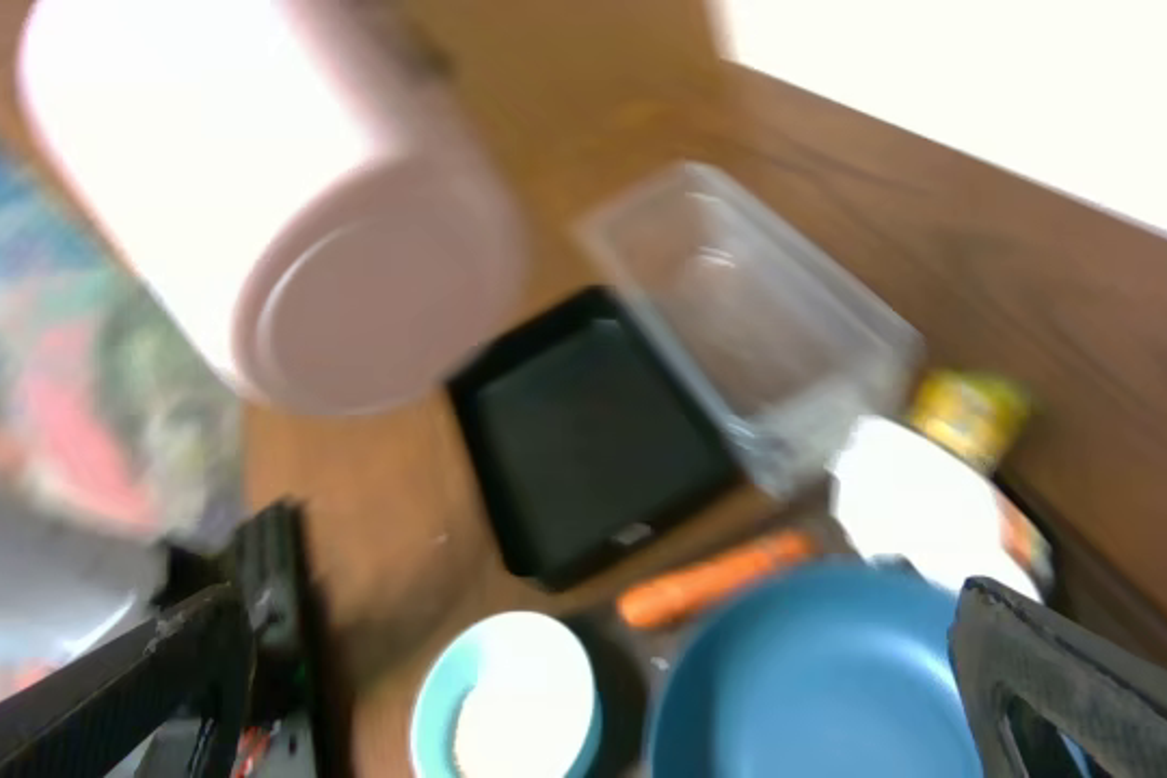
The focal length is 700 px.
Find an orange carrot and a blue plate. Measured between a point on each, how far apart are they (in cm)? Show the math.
Orange carrot: at (686, 591), depth ≈ 45.4 cm
Blue plate: at (811, 692), depth ≈ 40.7 cm
Offset across the image ≈ 8.2 cm
Depth offset = 45.4 - 40.7 = 4.7 cm
Total distance = √(offset across the image² + depth offset²) = √(8.2² + 4.7²) = 9.5 cm
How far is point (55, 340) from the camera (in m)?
0.881
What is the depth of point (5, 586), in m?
0.362
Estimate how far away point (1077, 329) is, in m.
0.511
